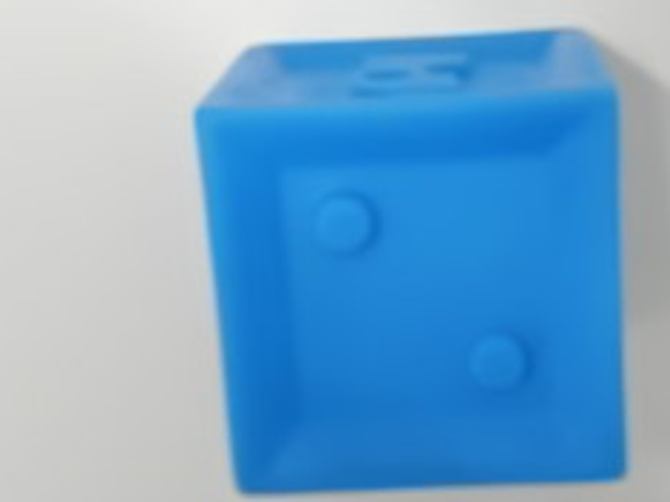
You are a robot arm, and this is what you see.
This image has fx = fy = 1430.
Not the length, the width: how wide is the small blue cube (inches)? Answer: About 2.0 inches
